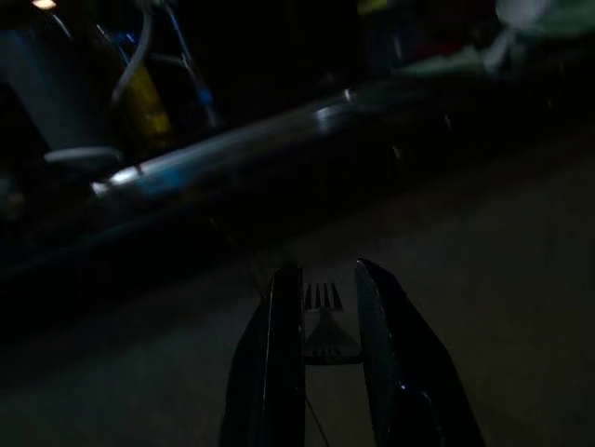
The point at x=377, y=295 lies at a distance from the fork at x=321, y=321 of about 15 mm.
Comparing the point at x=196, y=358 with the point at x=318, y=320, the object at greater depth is the point at x=196, y=358.
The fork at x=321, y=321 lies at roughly 90 mm from the camera.
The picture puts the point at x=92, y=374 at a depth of 380 mm.
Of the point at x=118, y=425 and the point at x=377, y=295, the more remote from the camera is the point at x=118, y=425.
